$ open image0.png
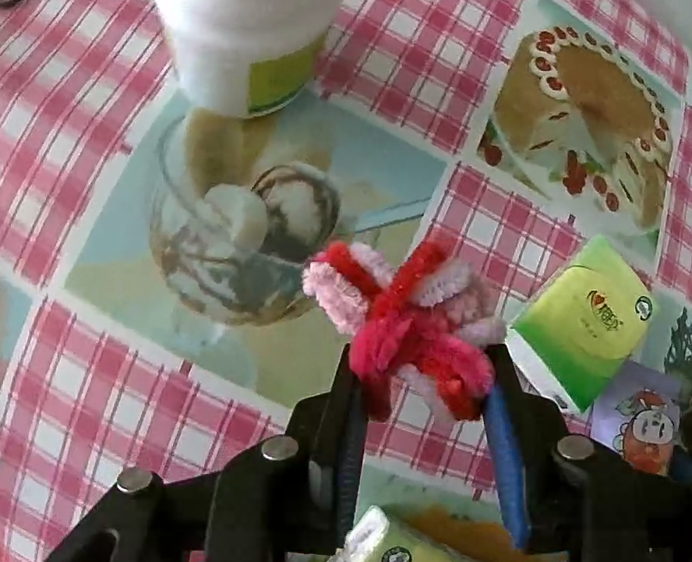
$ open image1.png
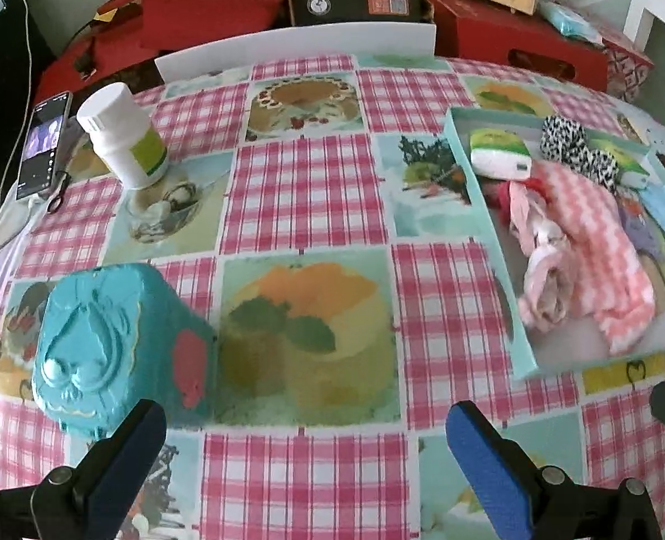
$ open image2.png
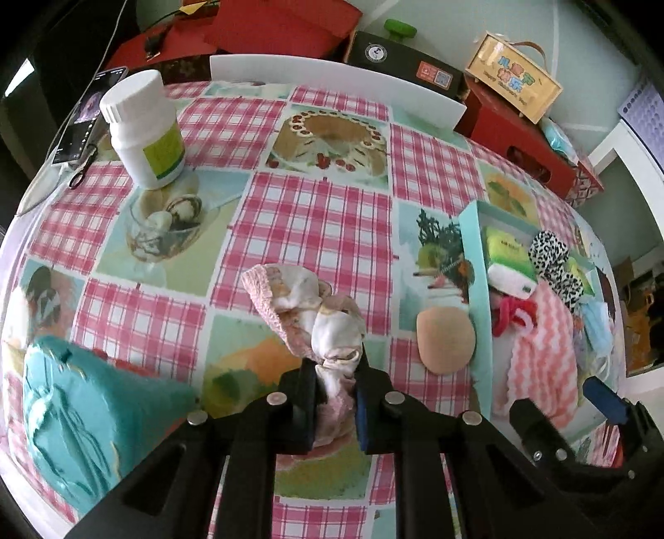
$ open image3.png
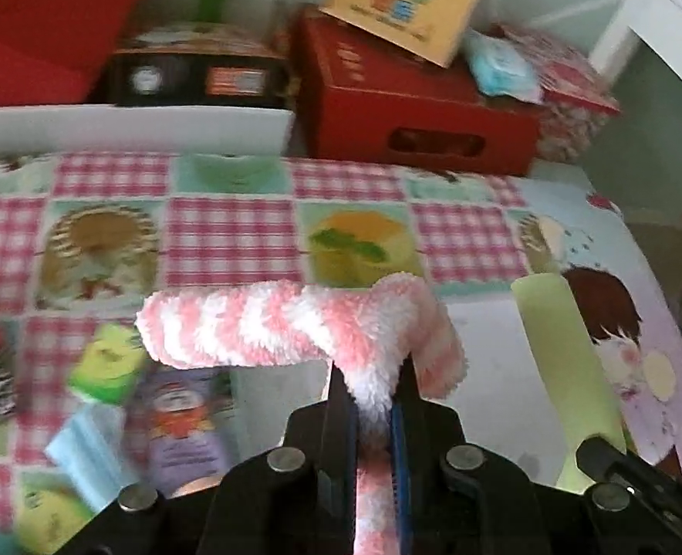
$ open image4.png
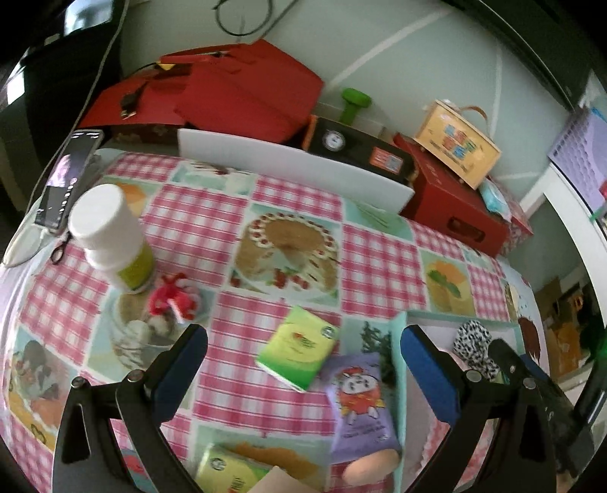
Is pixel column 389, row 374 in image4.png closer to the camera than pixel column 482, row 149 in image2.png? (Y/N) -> Y.
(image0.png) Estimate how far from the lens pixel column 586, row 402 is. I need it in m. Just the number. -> 0.168
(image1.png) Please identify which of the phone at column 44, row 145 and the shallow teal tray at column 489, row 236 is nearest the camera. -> shallow teal tray
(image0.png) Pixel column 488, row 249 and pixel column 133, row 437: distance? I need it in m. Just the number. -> 0.158
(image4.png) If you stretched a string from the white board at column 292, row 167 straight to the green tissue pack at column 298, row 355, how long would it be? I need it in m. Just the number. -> 0.275
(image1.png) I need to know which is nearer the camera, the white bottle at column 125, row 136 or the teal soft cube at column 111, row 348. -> teal soft cube
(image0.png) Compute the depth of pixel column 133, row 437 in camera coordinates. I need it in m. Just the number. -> 0.155
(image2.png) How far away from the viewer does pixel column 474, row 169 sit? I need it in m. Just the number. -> 0.262
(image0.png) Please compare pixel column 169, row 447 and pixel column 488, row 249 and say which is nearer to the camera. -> pixel column 169, row 447
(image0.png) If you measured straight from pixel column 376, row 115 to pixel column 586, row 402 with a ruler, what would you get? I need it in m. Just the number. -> 0.144
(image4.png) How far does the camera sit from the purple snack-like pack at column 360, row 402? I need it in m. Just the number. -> 0.166
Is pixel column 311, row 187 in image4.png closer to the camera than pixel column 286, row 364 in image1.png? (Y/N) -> N.
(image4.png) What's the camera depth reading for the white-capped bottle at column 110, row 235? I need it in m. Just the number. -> 0.118
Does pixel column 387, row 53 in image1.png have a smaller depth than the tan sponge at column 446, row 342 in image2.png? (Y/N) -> N.
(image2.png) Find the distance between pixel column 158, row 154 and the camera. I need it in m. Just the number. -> 0.147
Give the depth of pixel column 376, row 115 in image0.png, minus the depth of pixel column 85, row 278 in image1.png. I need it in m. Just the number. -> 0.049
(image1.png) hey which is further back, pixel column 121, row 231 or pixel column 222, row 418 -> pixel column 121, row 231
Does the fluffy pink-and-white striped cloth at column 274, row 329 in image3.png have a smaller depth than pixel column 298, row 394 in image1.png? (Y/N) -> Y.
